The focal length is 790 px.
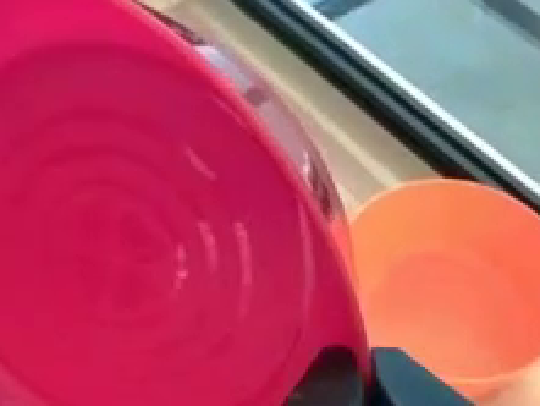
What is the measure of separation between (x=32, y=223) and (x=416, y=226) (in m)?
0.305

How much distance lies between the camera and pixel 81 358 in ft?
0.509

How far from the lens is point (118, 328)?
15.4cm

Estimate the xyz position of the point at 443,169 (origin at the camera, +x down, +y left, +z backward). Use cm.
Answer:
(-2.0, -10.6, -48.4)

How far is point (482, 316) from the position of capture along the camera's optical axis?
42.0 centimetres

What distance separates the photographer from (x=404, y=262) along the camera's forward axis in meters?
0.437

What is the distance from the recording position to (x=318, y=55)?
544mm

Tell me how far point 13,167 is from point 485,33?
6.085ft

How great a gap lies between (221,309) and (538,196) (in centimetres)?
35.0

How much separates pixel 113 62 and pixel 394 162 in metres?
0.371

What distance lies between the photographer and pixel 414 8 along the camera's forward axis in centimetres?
192.8

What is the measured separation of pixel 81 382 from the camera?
0.155 metres

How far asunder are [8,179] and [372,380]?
8.6cm

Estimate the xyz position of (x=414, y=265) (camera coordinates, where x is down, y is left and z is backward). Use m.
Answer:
(0.035, -0.080, -0.437)

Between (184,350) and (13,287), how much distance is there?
0.035 meters

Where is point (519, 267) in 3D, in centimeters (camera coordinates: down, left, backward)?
(3.4, -13.2, -41.6)

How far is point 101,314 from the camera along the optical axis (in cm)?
15.4

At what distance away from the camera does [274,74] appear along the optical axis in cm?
54.7
